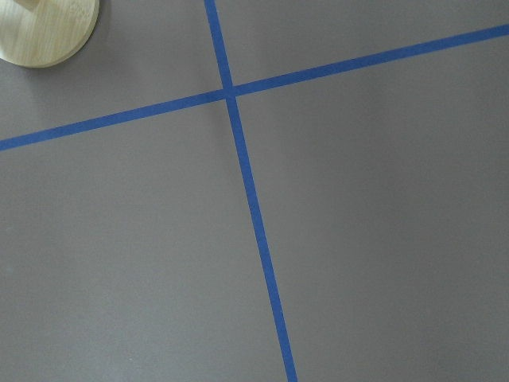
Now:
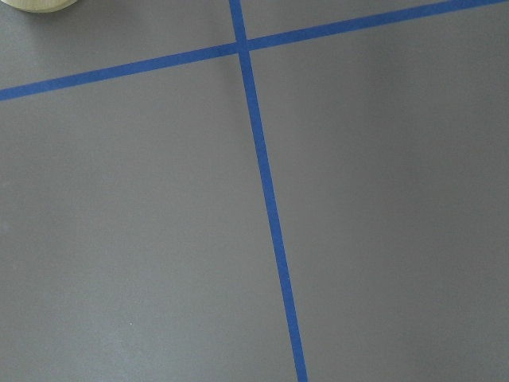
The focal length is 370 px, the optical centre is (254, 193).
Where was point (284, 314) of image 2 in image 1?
[279, 346]
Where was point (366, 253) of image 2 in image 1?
[355, 285]
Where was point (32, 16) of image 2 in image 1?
[30, 71]
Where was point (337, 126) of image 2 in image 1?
[322, 164]
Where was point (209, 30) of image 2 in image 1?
[197, 78]
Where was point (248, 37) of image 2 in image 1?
[234, 84]
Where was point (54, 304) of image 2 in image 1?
[57, 342]
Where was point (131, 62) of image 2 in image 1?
[125, 110]
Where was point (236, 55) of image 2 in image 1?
[223, 101]
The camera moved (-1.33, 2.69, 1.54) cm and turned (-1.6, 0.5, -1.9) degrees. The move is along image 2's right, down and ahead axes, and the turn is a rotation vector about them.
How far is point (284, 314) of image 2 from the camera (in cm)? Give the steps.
Match in image 1: (279, 346)
Lens distortion: small
Corrected for the turn = (279, 346) rotated by (1.6, -0.5, 1.9) degrees = (271, 335)
Shift in y = 335 - 314 = 21 px
Pixels from centre = 335 - 193 = 142 px
Depth = (focal length * move down - pixels from centre * move ahead) / shift = (370 * 2.69 - 142 * 1.54) / 21 = (995.3 - 218.68) / 21 = 776.62 / 21 = 37.0 cm
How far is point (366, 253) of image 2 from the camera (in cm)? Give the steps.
Match in image 1: (355, 285)
Lens distortion: small
Corrected for the turn = (355, 285) rotated by (1.6, -0.5, 1.9) degrees = (348, 277)
Shift in y = 277 - 253 = 24 px
Pixels from centre = 277 - 193 = 84 px
Depth = (focal length * move down - pixels from centre * move ahead) / shift = (370 * 2.69 - 84 * 1.54) / 24 = (995.3 - 129.36) / 24 = 865.94 / 24 = 36.1 cm
